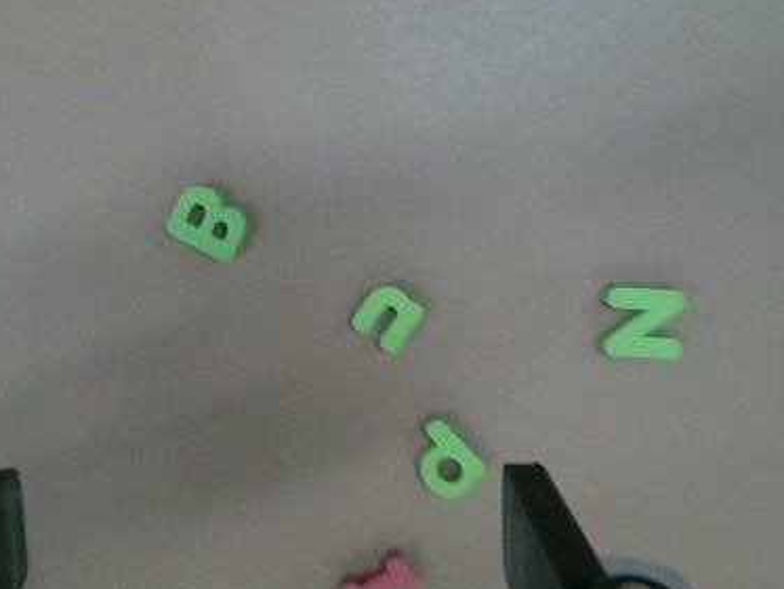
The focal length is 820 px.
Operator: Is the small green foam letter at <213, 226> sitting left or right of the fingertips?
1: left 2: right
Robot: 1: left
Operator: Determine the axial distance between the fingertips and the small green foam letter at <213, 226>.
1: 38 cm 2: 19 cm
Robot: 2: 19 cm
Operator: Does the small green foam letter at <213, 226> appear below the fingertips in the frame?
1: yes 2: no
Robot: 2: no
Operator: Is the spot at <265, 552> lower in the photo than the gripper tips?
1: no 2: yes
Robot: 2: yes
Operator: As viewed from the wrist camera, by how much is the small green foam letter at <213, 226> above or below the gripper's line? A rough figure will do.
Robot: Up 2 cm
